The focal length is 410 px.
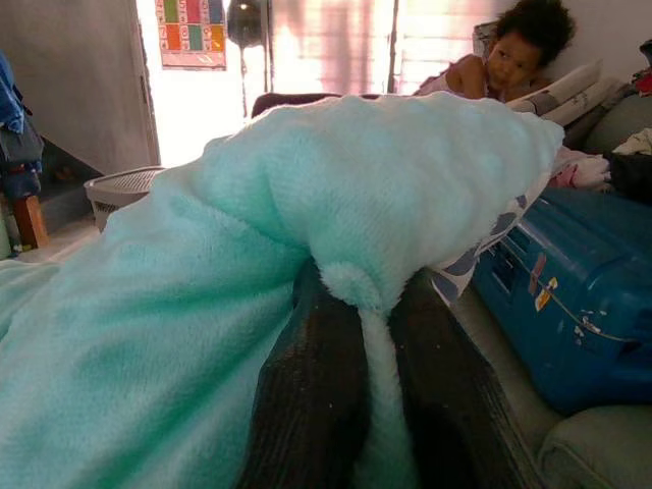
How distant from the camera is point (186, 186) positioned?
10.7cm

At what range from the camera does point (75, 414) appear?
75 mm

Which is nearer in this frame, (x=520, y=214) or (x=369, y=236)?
(x=369, y=236)

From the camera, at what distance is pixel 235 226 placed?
0.303 ft

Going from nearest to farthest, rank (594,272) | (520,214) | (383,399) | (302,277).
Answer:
1. (383,399)
2. (302,277)
3. (520,214)
4. (594,272)

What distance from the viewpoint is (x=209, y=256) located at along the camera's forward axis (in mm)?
91

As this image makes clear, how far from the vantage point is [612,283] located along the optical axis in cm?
59.2

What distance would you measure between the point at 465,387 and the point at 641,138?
142.6cm

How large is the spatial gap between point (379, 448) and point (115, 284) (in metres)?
0.067

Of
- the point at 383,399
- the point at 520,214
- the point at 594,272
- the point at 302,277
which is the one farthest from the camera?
the point at 594,272

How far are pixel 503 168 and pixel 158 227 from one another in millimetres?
96

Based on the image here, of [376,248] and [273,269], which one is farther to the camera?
[273,269]

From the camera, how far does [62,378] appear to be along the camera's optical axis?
79 mm

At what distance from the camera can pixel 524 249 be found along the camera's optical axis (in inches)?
32.29

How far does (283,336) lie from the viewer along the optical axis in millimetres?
67

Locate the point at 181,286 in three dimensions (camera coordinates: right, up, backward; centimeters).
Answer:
(-3.0, -0.9, -8.9)

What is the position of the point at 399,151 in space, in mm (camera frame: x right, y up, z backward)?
(17, 20, -90)

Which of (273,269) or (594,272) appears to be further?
(594,272)

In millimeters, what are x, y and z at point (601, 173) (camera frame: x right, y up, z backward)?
(776, 195, -1129)

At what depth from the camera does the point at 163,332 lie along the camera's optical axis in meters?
0.085

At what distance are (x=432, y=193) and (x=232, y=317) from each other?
0.163 ft

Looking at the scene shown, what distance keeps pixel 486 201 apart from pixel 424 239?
3.4 centimetres

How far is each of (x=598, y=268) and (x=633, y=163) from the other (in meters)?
0.673
